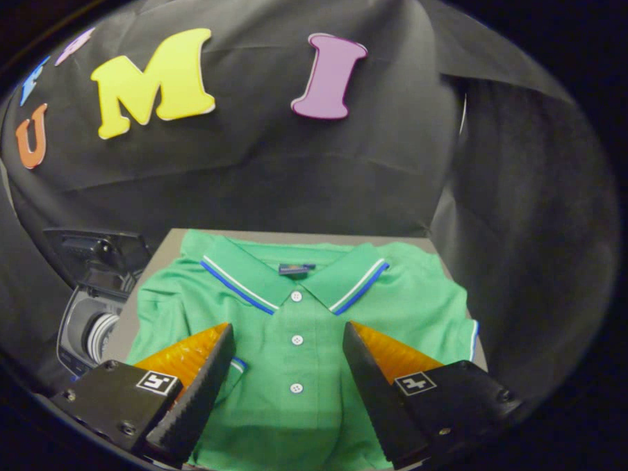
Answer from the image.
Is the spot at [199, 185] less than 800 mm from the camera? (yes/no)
Yes.
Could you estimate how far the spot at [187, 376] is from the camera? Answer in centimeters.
In camera coordinates, the spot at [187, 376] has a depth of 6.8 cm.
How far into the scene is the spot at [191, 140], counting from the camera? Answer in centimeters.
Looking through the camera, the spot at [191, 140] is about 45.5 cm away.
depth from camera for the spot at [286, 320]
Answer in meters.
Measured from the camera, the spot at [286, 320] is 0.166 m away.
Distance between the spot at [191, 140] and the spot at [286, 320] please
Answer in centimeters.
Between the spot at [191, 140] and the spot at [286, 320], the distance is 53.9 cm.
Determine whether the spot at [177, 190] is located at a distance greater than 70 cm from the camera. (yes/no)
No.
